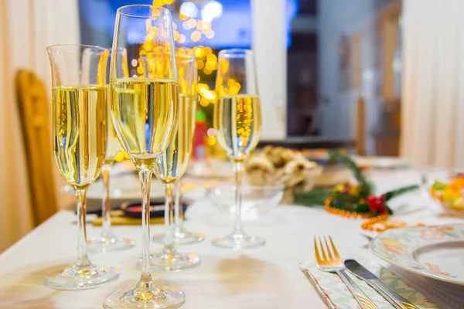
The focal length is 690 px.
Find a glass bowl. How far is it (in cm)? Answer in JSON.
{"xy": [250, 198], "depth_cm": 110.8}
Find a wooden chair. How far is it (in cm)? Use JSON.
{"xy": [37, 143], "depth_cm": 160.6}
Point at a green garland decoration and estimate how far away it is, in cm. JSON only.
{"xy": [348, 197], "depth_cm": 112.4}
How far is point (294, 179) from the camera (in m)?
1.226
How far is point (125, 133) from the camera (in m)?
0.751
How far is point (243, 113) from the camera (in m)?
0.948
